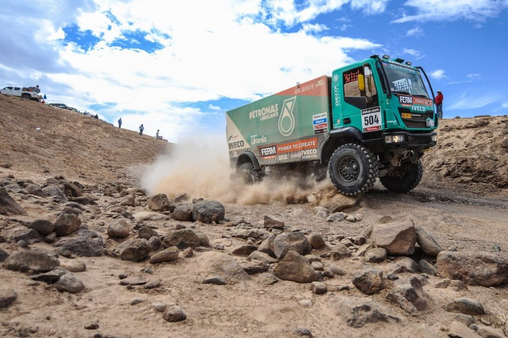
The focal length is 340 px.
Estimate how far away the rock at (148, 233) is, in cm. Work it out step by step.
Opposite edges: (138, 230), (159, 235)
Real size ≈ 30.1 cm
Size in pixels = sqrt((159 - 138)^2 + (235 - 230)^2) = 22 px
Distance from the camera = focal length * real size / size in pixels = 340 * 30.1 / 22 = 465.2 cm
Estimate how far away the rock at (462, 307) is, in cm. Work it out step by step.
Opposite edges: (445, 305), (485, 311)
Real size ≈ 37.4 cm
Size in pixels = sqrt((485 - 445)^2 + (311 - 305)^2) = 40 px
Distance from the camera = focal length * real size / size in pixels = 340 * 37.4 / 40 = 317.9 cm
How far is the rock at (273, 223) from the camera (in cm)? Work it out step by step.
Opposite edges: (263, 221), (284, 223)
Real size ≈ 39.8 cm
Size in pixels = sqrt((284 - 263)^2 + (223 - 221)^2) = 21 px
Distance from the camera = focal length * real size / size in pixels = 340 * 39.8 / 21 = 644.4 cm
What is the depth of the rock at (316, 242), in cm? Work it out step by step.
Opposite edges: (309, 241), (324, 241)
Real size ≈ 22.6 cm
Size in pixels = 324 - 309 = 15 px
Distance from the camera = focal length * real size / size in pixels = 340 * 22.6 / 15 = 512.3 cm
